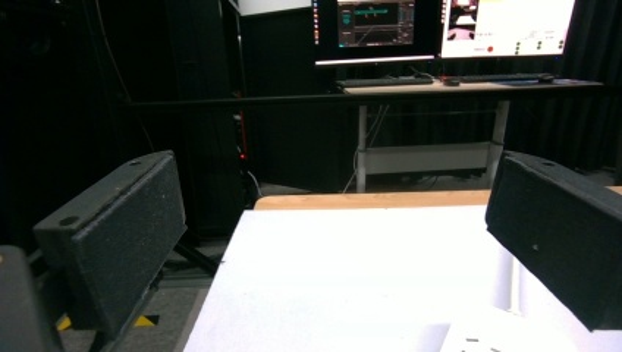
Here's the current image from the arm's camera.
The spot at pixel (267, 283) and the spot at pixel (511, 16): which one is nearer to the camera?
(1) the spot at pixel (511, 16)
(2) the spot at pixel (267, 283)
2
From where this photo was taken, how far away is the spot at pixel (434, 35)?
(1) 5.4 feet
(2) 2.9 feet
1
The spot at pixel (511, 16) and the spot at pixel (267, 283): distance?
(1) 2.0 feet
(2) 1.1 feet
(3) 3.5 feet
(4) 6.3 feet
4
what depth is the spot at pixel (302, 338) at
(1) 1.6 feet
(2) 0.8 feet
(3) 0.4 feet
2
